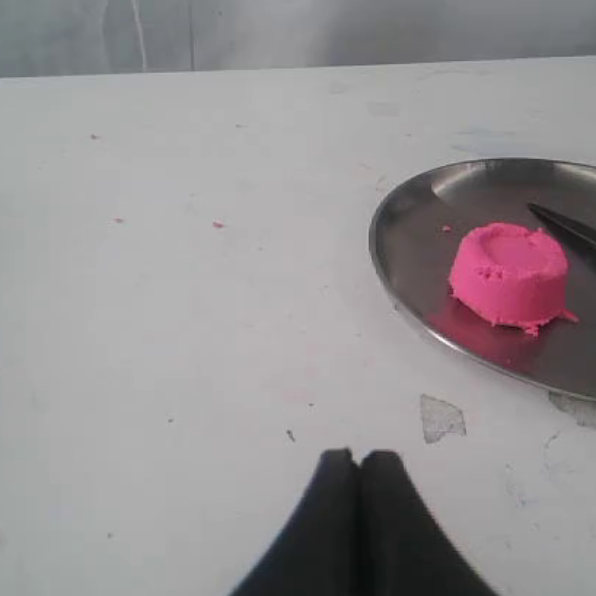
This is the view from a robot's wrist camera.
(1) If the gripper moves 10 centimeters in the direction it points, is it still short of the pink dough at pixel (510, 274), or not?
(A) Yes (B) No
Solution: (A)
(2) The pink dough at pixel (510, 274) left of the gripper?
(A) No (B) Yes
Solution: (A)
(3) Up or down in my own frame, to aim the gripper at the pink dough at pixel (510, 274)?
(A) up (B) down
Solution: (B)
